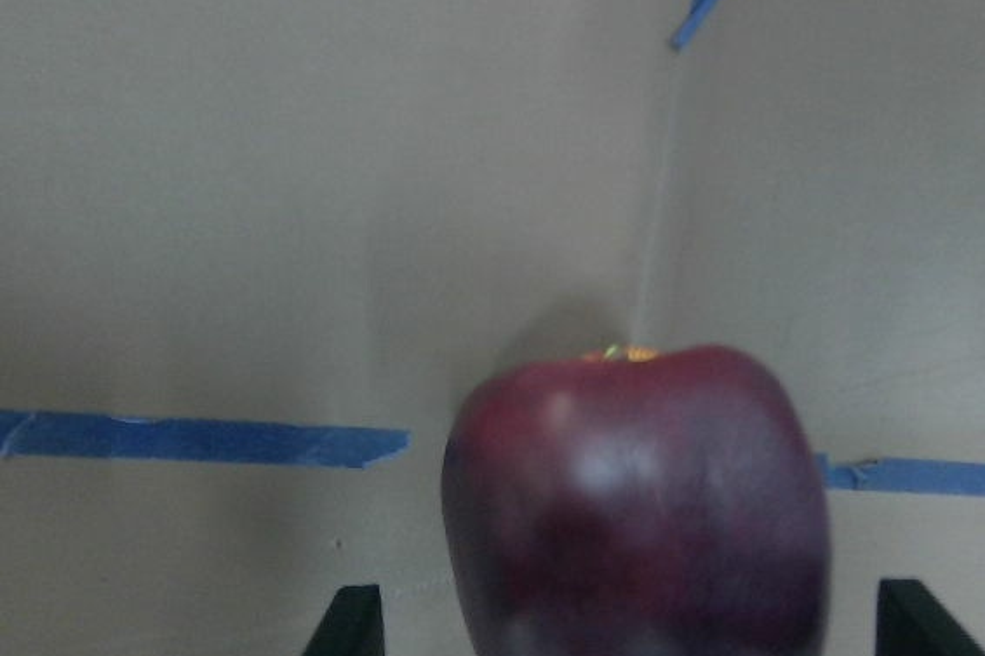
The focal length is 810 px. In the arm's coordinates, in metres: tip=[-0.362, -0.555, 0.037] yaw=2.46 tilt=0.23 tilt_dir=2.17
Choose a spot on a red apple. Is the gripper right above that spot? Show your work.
Red apple: at (636, 514)
Going straight down, the gripper lands at: (617, 586)
Error right in the image: about 0.006 m
Error up in the image: about 0.014 m
Image right, in the arm's axes = (cos(yaw), sin(yaw)) = (cos(2.46), sin(2.46)) = (-0.777, 0.630)
Image up, in the arm's axes = (-sin(yaw), cos(yaw)) = (-0.630, -0.777)
Move = error right * image right + error up * image up = 0.006 * (-0.777, 0.630) + 0.014 * (-0.630, -0.777) = (-0.013, -0.007) m
Goal = tip + move = (-0.362, -0.555) + (-0.013, -0.007) = (-0.375, -0.562) m
Length of the move = sqrt((-0.013)^2 + (-0.007)^2) = 0.015 m
Lined up (within 0.02 m)? 0.015 < 0.02, so yes
